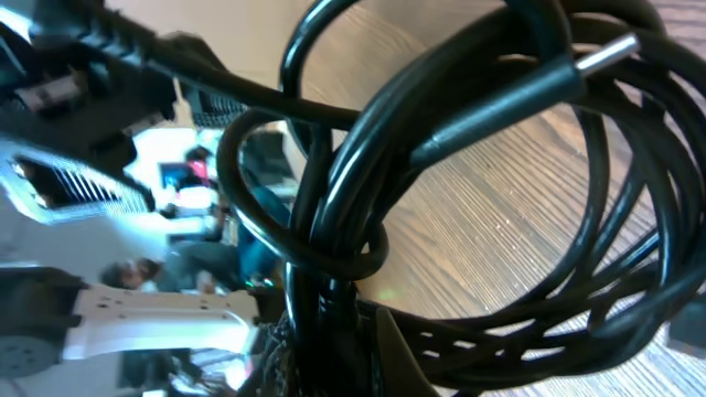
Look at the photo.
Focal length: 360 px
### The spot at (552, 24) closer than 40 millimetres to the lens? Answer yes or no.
no

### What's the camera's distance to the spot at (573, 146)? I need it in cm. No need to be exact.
22 centimetres

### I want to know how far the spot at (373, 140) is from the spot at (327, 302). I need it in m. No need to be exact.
0.04 metres

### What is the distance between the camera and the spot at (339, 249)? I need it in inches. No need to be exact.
3 inches

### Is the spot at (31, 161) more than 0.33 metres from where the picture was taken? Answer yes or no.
no

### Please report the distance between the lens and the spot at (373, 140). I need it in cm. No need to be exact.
7 centimetres

